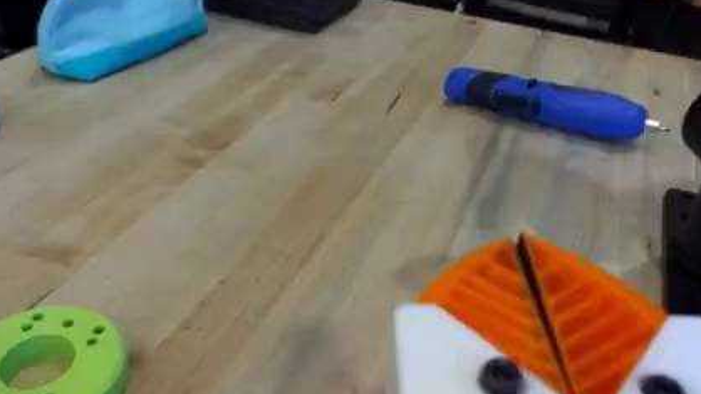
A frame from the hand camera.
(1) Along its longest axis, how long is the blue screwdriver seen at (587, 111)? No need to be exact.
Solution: 23 centimetres
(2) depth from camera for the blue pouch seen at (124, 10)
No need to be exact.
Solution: 67 centimetres
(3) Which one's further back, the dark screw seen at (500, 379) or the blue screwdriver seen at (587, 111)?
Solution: the blue screwdriver
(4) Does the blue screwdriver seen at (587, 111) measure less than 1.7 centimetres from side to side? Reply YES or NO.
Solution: NO
